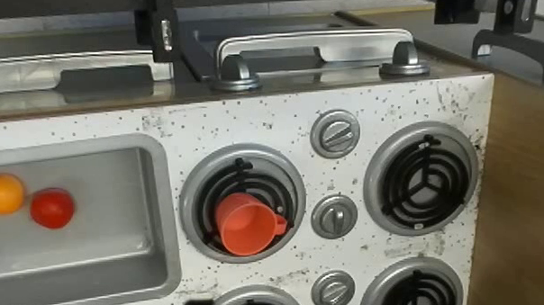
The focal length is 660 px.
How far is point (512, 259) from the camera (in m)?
0.69
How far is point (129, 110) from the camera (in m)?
0.63
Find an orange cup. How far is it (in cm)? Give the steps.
Position in the image: (248, 222)
Edge pixels: (217, 205), (269, 244)
Size in pixels = √((269 − 217)² + (244 − 205)²) = 65 px
Real size ≈ 6.3 cm
Depth = focal length × real size ÷ size in pixels = 660 × 6.3 ÷ 65 = 64.0 cm
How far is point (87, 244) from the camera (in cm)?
73.1
